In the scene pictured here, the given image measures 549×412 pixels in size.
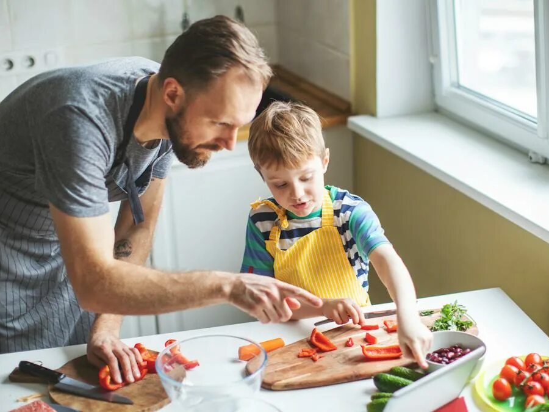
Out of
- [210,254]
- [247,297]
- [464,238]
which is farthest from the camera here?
[210,254]

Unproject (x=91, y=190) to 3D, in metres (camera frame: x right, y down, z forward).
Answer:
(-0.31, -0.03, 1.38)

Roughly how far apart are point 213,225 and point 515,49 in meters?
1.12

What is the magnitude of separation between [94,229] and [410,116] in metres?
1.47

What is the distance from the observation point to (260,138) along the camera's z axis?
67.8 inches

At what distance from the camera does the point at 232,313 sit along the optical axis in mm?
2849

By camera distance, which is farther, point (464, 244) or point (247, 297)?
point (464, 244)

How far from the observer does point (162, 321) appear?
2.75 metres

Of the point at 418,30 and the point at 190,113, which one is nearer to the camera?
the point at 190,113

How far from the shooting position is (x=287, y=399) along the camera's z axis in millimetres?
1393

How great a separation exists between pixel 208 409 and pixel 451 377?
0.41 meters

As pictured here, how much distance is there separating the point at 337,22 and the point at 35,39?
1058 millimetres

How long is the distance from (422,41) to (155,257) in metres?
1.11

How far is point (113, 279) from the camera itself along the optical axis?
1.36 m

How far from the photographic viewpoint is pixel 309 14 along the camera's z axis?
2.86 meters

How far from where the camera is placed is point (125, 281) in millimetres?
1366

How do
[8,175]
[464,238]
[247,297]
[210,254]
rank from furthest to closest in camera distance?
1. [210,254]
2. [464,238]
3. [8,175]
4. [247,297]

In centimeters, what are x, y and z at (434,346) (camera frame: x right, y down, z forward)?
(30, 26, 149)

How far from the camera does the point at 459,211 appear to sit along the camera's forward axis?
2.18 m

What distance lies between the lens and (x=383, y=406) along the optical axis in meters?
1.31

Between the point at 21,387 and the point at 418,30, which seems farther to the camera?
the point at 418,30

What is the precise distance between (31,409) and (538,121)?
1406 mm

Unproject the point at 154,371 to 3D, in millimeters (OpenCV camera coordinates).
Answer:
(-223, 307, 1489)
